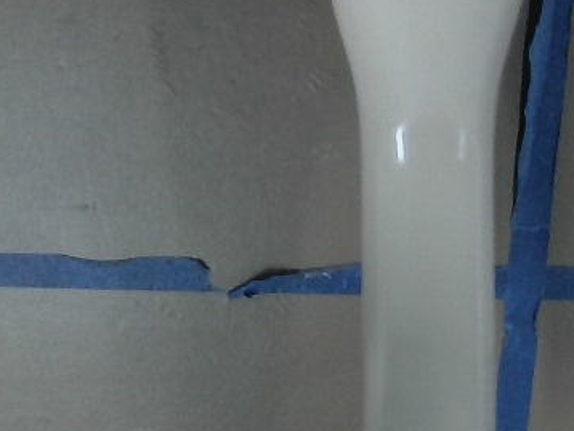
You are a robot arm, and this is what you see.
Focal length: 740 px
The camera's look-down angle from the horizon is 69 degrees.
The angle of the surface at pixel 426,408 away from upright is 70 degrees.
